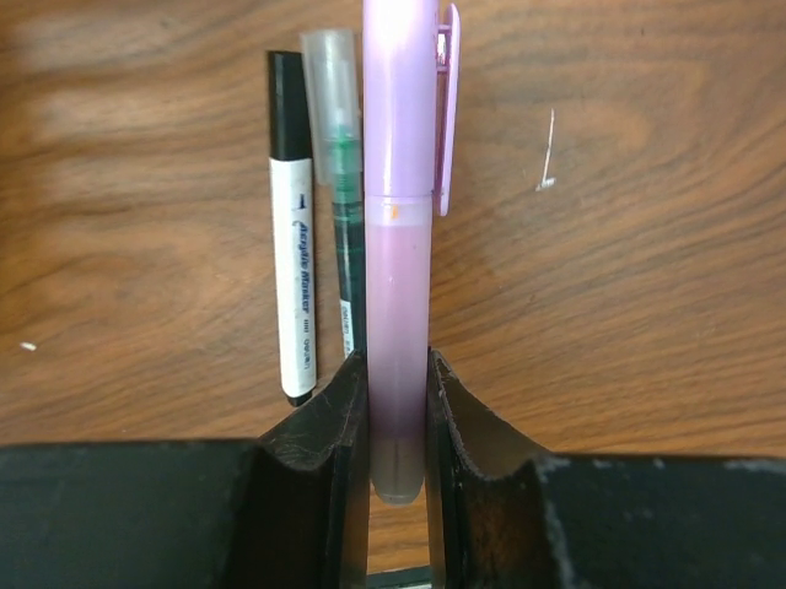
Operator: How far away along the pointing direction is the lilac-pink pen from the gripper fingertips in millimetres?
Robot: 9 millimeters
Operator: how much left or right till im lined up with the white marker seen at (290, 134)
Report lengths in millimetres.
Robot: 33 millimeters to the left
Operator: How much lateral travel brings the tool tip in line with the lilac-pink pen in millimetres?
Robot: 3 millimeters to the right
